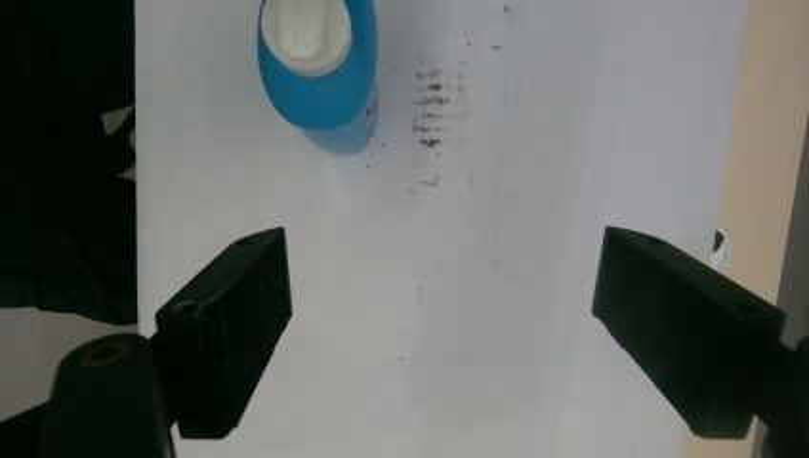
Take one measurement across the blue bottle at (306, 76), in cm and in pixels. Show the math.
Physical span ≈ 4.9 cm
Endpoints: (262, 76), (374, 76)
Apparent span = 374 − 262 = 112 px
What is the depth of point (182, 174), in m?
0.338
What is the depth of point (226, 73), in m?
0.331
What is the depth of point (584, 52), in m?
0.349
